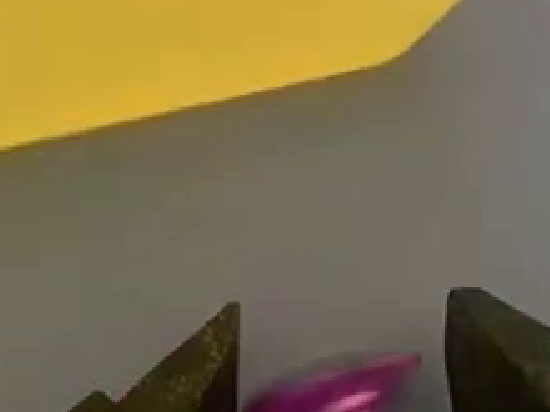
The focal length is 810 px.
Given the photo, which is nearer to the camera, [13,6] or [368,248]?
[13,6]

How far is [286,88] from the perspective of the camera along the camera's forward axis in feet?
0.413

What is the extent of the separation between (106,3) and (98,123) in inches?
1.17

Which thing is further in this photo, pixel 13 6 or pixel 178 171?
pixel 178 171

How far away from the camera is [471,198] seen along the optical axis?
12.7 centimetres

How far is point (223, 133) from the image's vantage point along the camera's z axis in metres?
0.119

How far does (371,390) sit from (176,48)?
5.1 cm

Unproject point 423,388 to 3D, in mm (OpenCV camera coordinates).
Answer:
(20, 25, 111)

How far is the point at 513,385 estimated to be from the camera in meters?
0.082

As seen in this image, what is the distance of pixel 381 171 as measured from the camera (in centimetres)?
12.4

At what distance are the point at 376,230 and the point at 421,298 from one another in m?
0.012

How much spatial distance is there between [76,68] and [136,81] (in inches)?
0.41

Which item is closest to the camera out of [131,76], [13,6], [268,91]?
[13,6]

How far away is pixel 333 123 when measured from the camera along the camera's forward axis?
12.6 cm

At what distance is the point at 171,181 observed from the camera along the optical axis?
113mm

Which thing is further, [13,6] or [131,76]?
[131,76]

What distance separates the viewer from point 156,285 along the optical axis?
10.6 centimetres

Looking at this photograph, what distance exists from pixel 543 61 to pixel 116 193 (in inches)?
3.19

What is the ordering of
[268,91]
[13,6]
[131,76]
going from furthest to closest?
[268,91], [131,76], [13,6]

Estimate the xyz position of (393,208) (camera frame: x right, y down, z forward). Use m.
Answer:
(0.018, 0.000, 0.122)

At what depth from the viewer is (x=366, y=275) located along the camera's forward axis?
0.116 meters

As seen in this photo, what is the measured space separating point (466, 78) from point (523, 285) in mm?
37

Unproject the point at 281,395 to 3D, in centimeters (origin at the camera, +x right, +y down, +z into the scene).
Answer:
(0.1, 2.4, 10.4)
